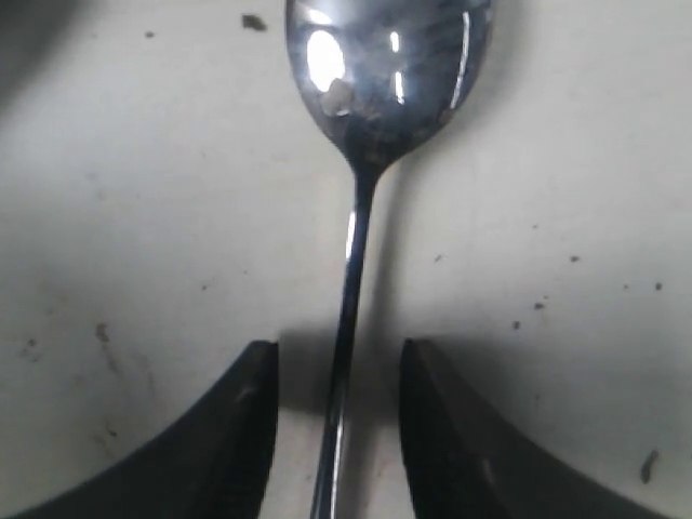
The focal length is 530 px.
Question: From the wrist cam's point of view, where is the thin shiny silver spoon seen at (362, 185) relative to the gripper's aim, horizontally and vertically (millimetres)? Reply in plain English.
Answer: Needs 4 millimetres to the right and 45 millimetres up to point at the thin shiny silver spoon seen at (362, 185).

